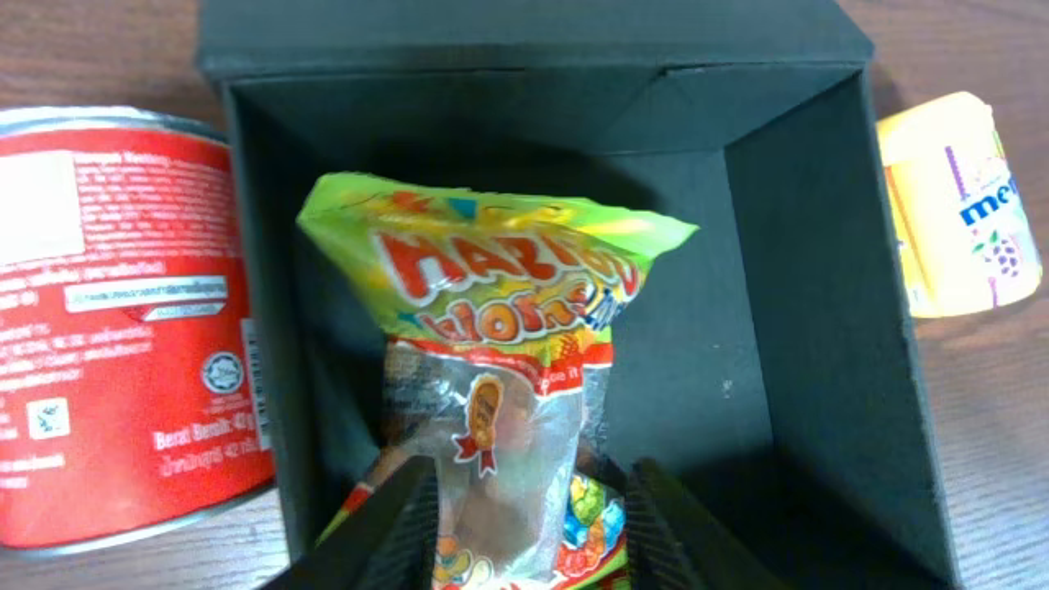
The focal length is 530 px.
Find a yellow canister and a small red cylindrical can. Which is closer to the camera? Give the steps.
Yellow canister: at (971, 263), depth ≈ 22.2 cm
Small red cylindrical can: at (136, 425), depth ≈ 12.5 cm
Comparison: 12.5 < 22.2
Answer: small red cylindrical can
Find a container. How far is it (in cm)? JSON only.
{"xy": [676, 107], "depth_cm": 18.5}
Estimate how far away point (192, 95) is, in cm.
19.1
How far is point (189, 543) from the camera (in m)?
0.18
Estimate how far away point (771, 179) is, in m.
0.22
